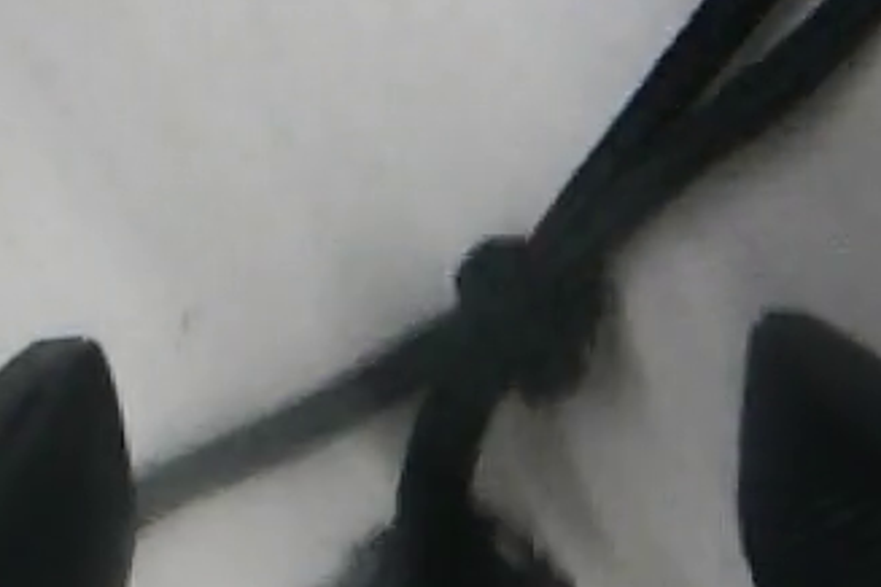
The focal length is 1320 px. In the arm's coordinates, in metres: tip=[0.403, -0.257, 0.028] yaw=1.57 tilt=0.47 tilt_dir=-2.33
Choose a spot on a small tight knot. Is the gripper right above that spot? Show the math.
Small tight knot: pixel (505, 308)
Going straight down, the gripper lands at: (558, 374)
Gap right in the image ≈ -0.006 m
Gap up in the image ≈ 0.008 m
Image right, in the arm's axes = (cos(yaw), sin(yaw)) = (cos(1.57), sin(1.57)) = (0.001, 1.000)
Image up, in the arm's axes = (-sin(yaw), cos(yaw)) = (-1.000, 0.001)
Move = gap right · image right + gap up · image up = -0.006 · (0.001, 1.000) + 0.008 · (-1.000, 0.001) = (-0.008, -0.006) m
Target = tip + move = (0.403, -0.257) + (-0.008, -0.006) = (0.395, -0.263) m
Distance to move = √((-0.008)² + (-0.006)²) = 0.010 m
Lined up (within 0.02 m)? 0.010 < 0.02, so yes
